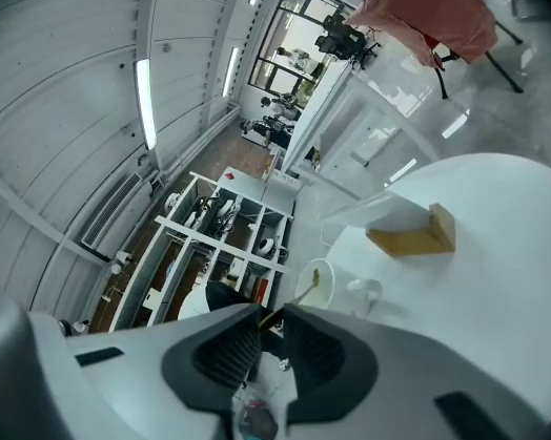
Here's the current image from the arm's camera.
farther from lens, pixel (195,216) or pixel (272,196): pixel (272,196)
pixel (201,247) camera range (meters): 2.4
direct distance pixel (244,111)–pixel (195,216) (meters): 4.5
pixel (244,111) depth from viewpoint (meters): 4.8
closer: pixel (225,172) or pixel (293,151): pixel (293,151)
